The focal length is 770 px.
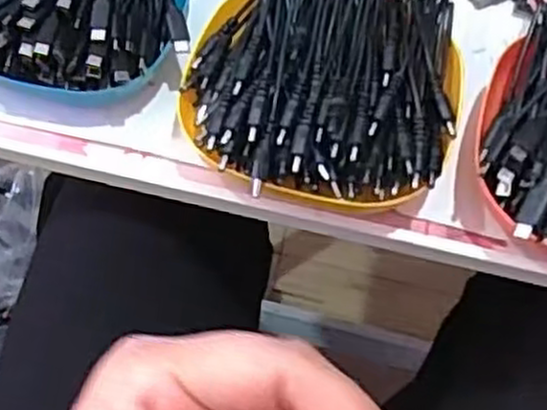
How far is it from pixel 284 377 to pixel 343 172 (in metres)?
0.19

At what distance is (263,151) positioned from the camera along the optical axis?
0.37m

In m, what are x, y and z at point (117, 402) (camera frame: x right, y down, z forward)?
(-0.041, 0.052, 0.203)

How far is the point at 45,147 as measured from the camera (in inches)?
16.37

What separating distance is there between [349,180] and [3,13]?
199 mm

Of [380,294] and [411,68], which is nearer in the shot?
[411,68]

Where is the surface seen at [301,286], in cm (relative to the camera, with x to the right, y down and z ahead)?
(3.0, 9.5, 93.0)

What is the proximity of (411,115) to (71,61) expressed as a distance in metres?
0.17

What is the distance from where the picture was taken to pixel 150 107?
43.2 centimetres

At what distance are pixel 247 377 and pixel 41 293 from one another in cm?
31.6

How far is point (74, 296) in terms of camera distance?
1.611 feet

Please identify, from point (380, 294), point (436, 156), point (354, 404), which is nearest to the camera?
point (354, 404)

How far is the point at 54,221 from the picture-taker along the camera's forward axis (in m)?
0.48

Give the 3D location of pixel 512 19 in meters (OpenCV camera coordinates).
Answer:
(0.140, -0.111, 0.478)

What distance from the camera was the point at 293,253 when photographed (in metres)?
0.96

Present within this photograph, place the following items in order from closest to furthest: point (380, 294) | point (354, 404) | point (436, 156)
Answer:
1. point (354, 404)
2. point (436, 156)
3. point (380, 294)

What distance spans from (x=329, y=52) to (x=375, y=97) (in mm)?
35

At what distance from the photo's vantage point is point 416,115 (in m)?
0.39

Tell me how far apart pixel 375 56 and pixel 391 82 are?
0.66 inches

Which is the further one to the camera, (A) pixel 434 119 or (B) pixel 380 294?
(B) pixel 380 294

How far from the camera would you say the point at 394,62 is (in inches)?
15.73

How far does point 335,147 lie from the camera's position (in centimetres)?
37.2
